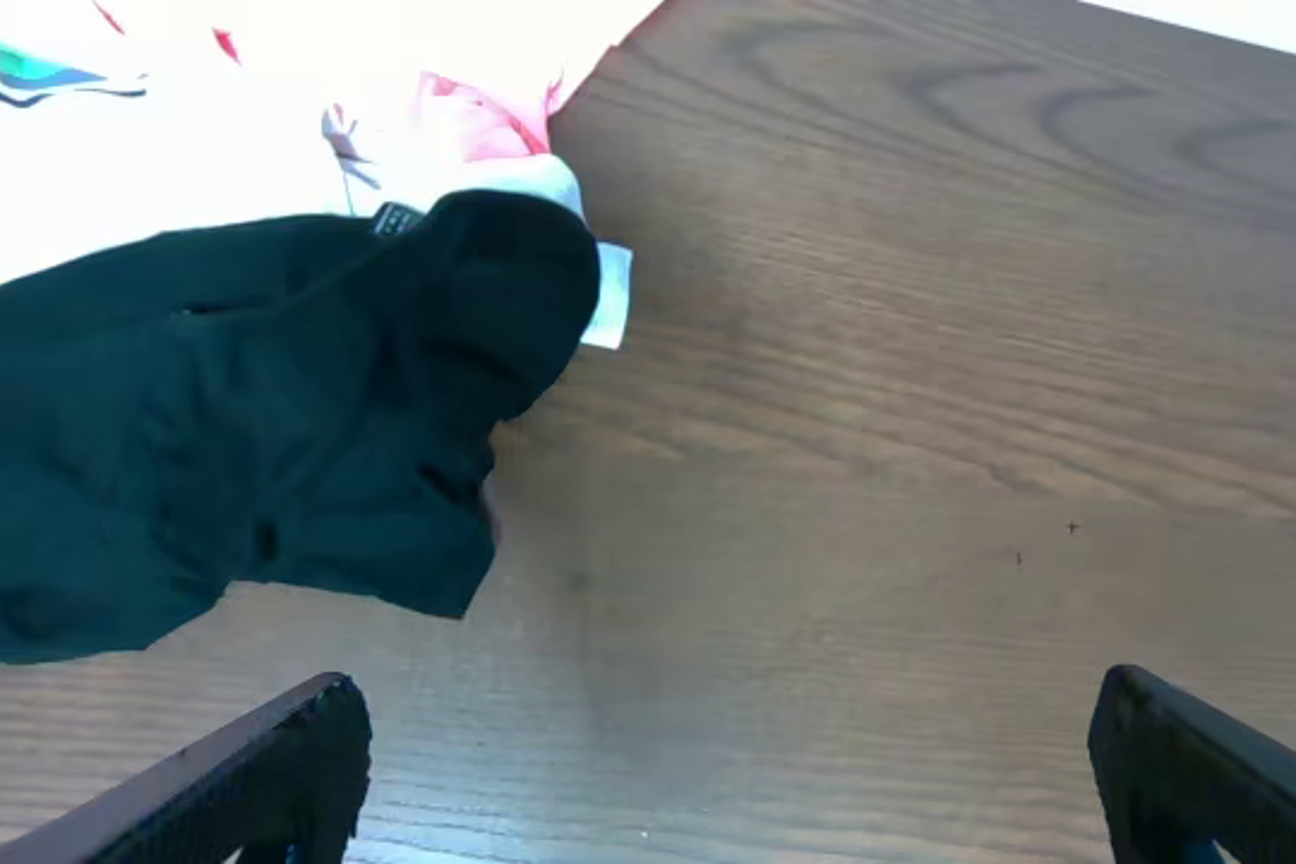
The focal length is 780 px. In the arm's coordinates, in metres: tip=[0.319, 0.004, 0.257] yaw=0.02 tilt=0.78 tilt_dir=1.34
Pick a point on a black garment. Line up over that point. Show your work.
Black garment: pixel (231, 392)
Where the gripper would land: (565, 681)
Error right in the picture ≈ -0.136 m
Error up in the picture ≈ 0.105 m
Picture right, in the arm's axes = (cos(yaw), sin(yaw)) = (cos(0.02), sin(0.02)) = (1.000, 0.020)
Picture up, in the arm's axes = (-sin(yaw), cos(yaw)) = (-0.020, 1.000)
Move = error right × picture right + error up × picture up = -0.136 × (1.000, 0.020) + 0.105 × (-0.020, 1.000) = (-0.138, 0.102) m
Goal = tip + move = (0.319, 0.004) + (-0.138, 0.102) = (0.181, 0.106) m
Distance to move = √((-0.138)² + 0.102²) = 0.172 m
Lined up before moving (within 0.02 m)? 0.172 ≥ 0.02, so no
